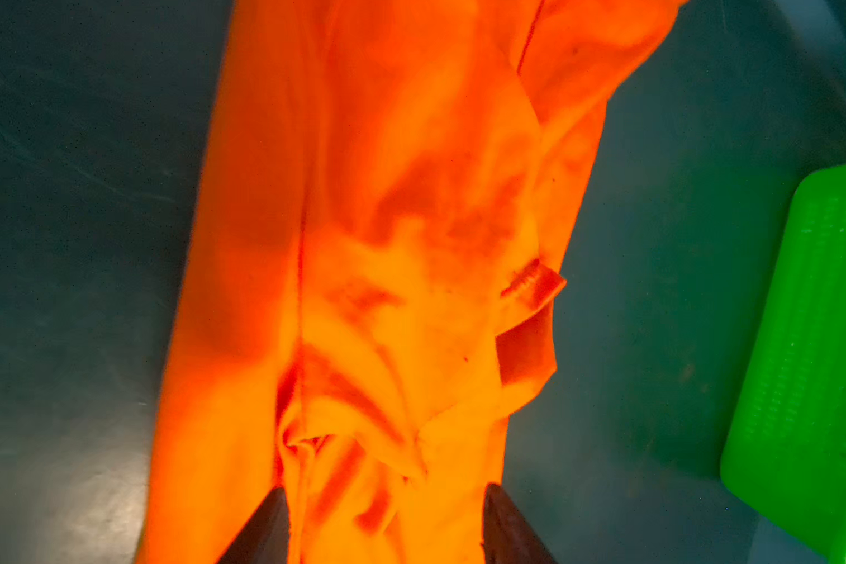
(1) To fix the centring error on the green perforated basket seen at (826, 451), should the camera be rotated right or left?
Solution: Right.
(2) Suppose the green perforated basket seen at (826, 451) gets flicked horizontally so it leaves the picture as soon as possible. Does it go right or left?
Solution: Right.
